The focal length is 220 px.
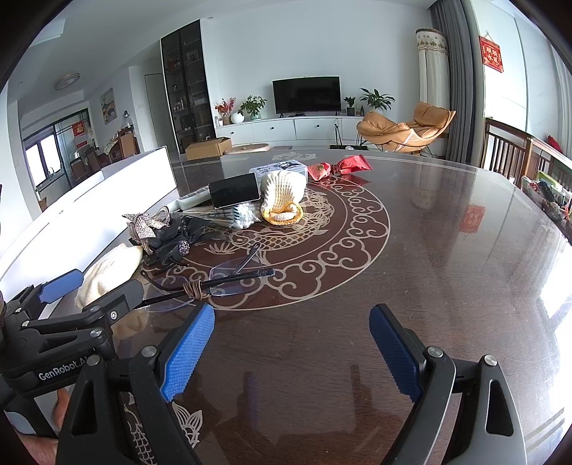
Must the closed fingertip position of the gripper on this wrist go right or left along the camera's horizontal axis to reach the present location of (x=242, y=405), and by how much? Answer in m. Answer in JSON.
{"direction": "left", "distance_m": 0.030}

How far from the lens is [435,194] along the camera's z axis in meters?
0.314

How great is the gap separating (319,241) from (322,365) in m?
0.136

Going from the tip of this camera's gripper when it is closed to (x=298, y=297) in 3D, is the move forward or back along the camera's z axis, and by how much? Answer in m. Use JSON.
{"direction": "forward", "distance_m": 0.051}

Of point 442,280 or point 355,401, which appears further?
point 442,280

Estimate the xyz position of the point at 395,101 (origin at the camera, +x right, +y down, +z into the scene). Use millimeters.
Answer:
(1594, -2193, 2517)

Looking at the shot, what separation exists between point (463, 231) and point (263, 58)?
375.6cm

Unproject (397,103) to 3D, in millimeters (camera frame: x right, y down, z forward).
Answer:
(1634, -2164, 2523)

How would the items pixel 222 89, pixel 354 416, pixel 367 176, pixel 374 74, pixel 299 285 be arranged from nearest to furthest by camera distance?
pixel 354 416, pixel 299 285, pixel 367 176, pixel 374 74, pixel 222 89

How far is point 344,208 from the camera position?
0.291 metres

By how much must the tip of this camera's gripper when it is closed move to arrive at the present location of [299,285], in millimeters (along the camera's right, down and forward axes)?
(8, -3, 62)

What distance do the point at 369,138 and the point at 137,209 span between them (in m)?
2.043

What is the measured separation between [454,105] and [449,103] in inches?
4.93

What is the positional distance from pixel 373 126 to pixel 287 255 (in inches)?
89.67

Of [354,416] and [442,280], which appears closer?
[354,416]

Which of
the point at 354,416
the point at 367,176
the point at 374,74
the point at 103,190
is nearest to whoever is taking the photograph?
the point at 354,416

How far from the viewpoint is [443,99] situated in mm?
2030

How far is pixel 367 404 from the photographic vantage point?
0.104 meters

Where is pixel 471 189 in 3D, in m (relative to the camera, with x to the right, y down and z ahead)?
(0.380, -0.119, 0.333)

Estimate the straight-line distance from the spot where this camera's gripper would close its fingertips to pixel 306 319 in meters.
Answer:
0.040

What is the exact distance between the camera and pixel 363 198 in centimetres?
31.2

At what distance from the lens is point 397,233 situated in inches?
9.30

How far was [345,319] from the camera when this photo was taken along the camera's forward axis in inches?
6.23

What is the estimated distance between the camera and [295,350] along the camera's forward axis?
142 millimetres

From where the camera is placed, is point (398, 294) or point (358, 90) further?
point (358, 90)

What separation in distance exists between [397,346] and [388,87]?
11.979 ft

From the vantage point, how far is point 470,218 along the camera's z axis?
24.7cm
